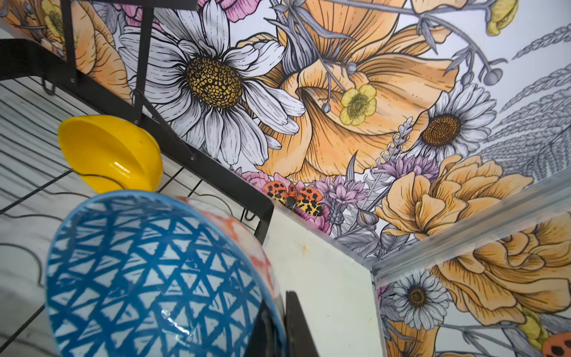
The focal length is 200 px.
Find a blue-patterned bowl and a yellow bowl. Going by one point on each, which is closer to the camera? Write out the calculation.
Blue-patterned bowl: pixel (153, 284), depth ≈ 12.6 cm
Yellow bowl: pixel (108, 148), depth ≈ 25.2 cm
Comparison: 12.6 < 25.2
Closer to the camera: blue-patterned bowl
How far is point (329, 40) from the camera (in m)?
0.291
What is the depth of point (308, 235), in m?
0.451
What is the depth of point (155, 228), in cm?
11.3
